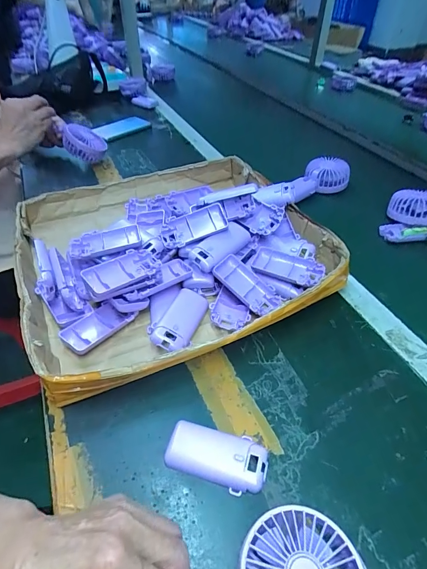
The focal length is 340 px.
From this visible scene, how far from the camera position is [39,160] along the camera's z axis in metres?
0.821

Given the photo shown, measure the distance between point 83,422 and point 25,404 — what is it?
100.3 cm

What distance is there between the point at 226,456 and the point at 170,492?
0.058 m

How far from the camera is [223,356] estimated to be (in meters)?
0.409

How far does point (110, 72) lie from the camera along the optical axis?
4.253 feet

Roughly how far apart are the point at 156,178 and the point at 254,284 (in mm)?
327

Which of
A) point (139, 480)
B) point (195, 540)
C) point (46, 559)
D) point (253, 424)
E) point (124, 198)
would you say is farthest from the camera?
point (124, 198)

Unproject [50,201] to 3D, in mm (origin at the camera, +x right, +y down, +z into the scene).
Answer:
(-273, -139, 574)

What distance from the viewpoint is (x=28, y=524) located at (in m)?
0.225

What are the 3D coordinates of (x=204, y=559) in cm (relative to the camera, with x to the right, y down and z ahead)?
(-0.7, 22.0, 27.3)

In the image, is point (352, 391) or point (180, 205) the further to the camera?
point (180, 205)

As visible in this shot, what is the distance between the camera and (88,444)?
0.336m

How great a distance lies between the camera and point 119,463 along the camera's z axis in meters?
0.323

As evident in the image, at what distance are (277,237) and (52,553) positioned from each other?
44.1 cm

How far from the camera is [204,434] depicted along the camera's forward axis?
333 millimetres

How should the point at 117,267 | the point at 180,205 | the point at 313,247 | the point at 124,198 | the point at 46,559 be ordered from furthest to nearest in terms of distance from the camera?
the point at 124,198, the point at 180,205, the point at 313,247, the point at 117,267, the point at 46,559

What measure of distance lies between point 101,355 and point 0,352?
1310 mm

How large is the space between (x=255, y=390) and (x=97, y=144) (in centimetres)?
65.2

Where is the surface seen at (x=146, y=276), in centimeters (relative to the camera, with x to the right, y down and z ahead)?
(-8.4, -1.0, 43.1)

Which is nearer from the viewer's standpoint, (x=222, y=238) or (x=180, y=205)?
(x=222, y=238)

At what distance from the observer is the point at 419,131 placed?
1084mm

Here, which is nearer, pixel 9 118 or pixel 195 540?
pixel 195 540

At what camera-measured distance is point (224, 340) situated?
371 millimetres
